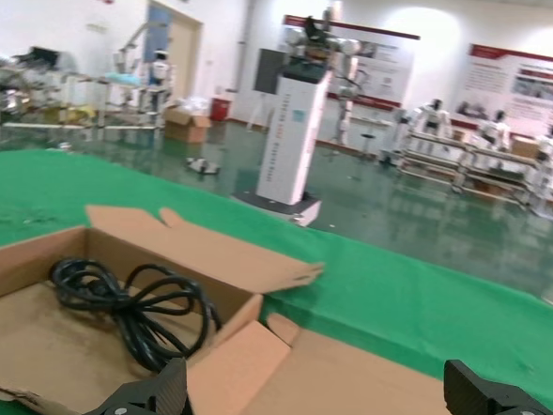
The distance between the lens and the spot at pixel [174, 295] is 0.34 m.
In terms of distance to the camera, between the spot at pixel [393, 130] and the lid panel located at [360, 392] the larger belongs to the spot at pixel [393, 130].
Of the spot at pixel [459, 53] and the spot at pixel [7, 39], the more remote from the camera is the spot at pixel [459, 53].
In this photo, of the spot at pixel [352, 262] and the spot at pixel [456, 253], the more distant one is the spot at pixel [456, 253].
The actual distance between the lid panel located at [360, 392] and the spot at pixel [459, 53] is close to 6.76 m.
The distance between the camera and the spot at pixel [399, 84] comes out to 6.17 m.
